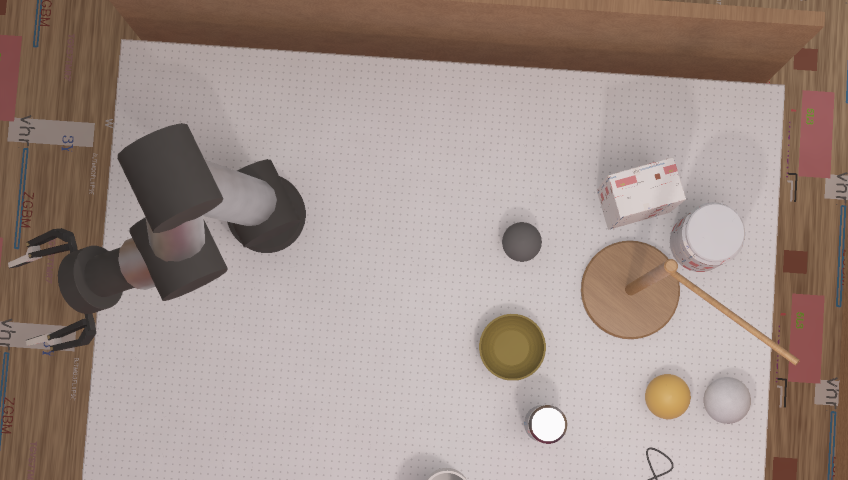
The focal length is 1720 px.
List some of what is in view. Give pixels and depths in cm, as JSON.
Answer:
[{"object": "bowl", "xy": [512, 347], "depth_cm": 248.8}, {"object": "can", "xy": [545, 424], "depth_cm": 234.8}]

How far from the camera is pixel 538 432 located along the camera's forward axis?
7.699ft

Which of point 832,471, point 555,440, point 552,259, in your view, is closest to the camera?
point 555,440

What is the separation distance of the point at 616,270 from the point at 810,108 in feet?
3.00

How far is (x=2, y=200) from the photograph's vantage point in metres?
3.22

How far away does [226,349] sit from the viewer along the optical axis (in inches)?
98.17

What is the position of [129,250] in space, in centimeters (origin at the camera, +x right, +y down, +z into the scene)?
(-35.4, 1.3, 206.8)

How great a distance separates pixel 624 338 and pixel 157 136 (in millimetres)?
874

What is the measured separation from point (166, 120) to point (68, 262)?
1.476 ft

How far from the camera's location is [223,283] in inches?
98.54

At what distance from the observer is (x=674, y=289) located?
2485mm

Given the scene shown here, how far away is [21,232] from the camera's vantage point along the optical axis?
3.22 metres

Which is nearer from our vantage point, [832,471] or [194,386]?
[194,386]

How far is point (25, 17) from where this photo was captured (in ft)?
10.68

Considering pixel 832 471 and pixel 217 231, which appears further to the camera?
pixel 832 471

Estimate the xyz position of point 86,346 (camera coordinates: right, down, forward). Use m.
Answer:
(-0.627, 0.198, 3.194)

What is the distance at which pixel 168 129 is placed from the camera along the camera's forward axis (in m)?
1.89

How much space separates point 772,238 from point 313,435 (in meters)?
0.73
